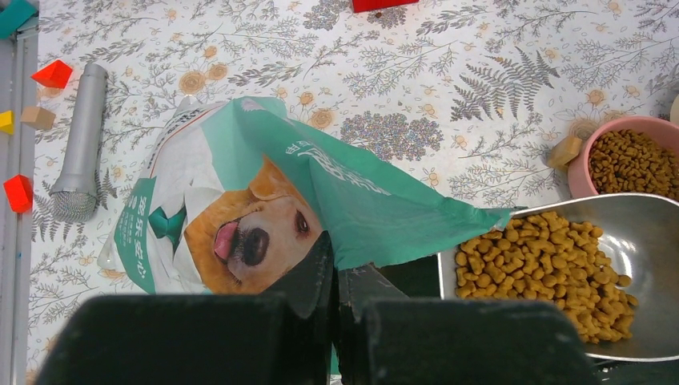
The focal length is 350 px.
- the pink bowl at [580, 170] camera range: 14 inches
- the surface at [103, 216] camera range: 18 inches
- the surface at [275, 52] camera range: 20 inches
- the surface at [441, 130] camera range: 17 inches
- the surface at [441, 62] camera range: 19 inches
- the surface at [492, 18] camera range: 19 inches
